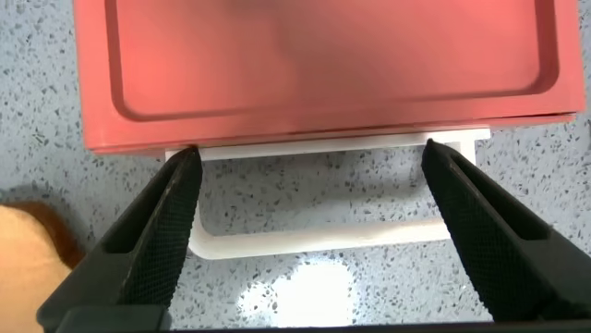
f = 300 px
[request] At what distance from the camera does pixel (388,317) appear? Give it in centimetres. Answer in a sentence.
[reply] Pixel (388,317) lies at roughly 19.2 centimetres from the camera.
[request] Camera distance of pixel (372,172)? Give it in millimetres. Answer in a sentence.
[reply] Pixel (372,172) appears at a camera distance of 192 millimetres.
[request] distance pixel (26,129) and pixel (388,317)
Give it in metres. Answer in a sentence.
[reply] The estimated distance from pixel (388,317) to pixel (26,129) is 0.256 metres.
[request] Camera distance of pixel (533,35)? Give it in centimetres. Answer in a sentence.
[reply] Along the camera's viewing axis, pixel (533,35) is 12.0 centimetres out.
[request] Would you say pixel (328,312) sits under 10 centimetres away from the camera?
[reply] Nope.
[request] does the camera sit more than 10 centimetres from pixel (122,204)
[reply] Yep.
